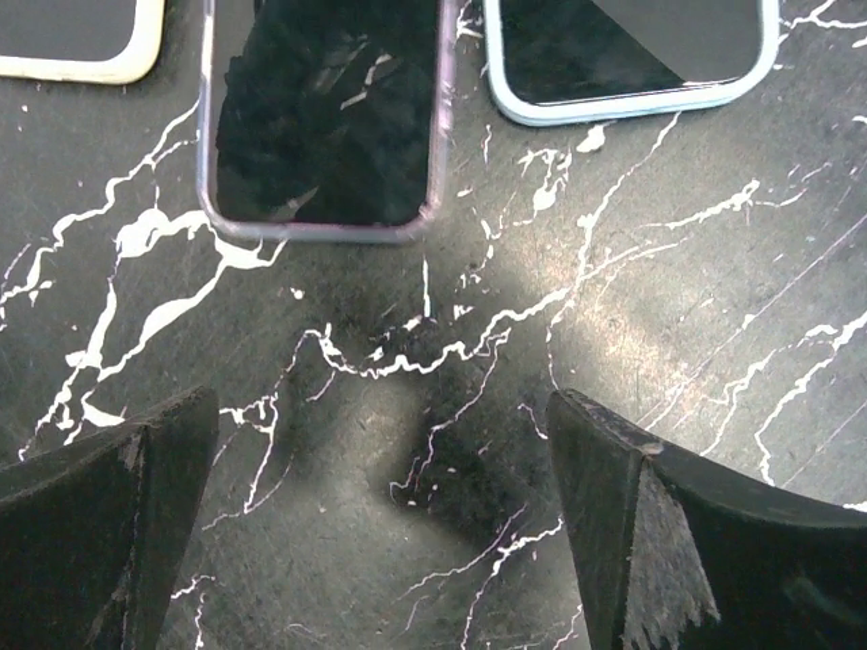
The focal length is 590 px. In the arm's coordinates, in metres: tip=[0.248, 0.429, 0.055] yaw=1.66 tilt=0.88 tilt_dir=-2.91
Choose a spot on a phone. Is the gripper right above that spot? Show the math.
Phone: at (594, 60)
Where the gripper would land: (403, 386)
Gap right in the image: about 0.057 m
Gap up in the image: about 0.095 m
Image right, in the arm's axes = (cos(yaw), sin(yaw)) = (cos(1.66), sin(1.66)) = (-0.089, 0.996)
Image up, in the arm's axes = (-sin(yaw), cos(yaw)) = (-0.996, -0.089)
Move = gap right * image right + gap up * image up = 0.057 * (-0.089, 0.996) + 0.095 * (-0.996, -0.089) = (-0.100, 0.048) m
Goal = tip + move = (0.248, 0.429) + (-0.100, 0.048) = (0.148, 0.477) m
Distance to move = sqrt((-0.100)^2 + 0.048^2) = 0.111 m
Lined up (within 0.02 m)? 0.111 >= 0.02, so no
